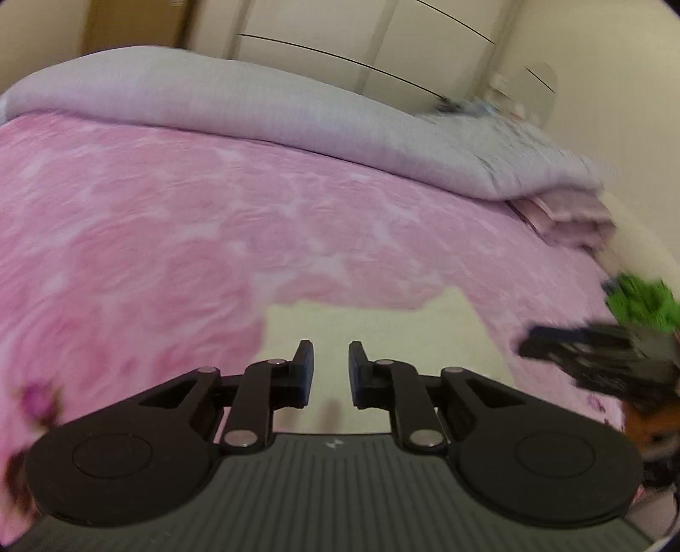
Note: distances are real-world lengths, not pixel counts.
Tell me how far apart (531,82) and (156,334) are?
7.335 feet

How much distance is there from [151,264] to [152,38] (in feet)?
5.984

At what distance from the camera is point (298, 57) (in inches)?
63.73

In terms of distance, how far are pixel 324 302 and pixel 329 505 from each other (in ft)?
0.934

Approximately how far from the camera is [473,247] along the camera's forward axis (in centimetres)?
58.7

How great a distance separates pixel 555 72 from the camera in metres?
1.258

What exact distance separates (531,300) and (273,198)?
0.478 m

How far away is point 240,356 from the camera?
235 millimetres

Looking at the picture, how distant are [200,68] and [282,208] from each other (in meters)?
0.501

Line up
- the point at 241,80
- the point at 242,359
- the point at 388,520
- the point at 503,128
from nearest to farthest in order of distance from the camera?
1. the point at 388,520
2. the point at 242,359
3. the point at 241,80
4. the point at 503,128

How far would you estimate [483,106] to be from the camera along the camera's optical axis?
61.10 inches

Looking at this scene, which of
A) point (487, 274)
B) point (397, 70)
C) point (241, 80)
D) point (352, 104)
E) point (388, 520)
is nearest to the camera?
point (388, 520)

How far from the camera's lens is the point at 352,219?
0.497 metres

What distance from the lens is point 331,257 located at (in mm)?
400

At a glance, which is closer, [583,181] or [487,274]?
[487,274]

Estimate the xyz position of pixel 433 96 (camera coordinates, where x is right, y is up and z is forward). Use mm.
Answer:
(715, 1262, 1914)

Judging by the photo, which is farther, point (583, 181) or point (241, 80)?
point (583, 181)

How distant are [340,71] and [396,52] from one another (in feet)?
1.323

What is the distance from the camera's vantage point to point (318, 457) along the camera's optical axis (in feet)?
0.183

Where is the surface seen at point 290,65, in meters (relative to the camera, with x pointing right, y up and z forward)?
(-0.258, 1.292, 1.644)

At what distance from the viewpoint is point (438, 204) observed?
68.9 centimetres

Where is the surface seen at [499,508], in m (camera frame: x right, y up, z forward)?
(0.028, -0.040, 0.038)
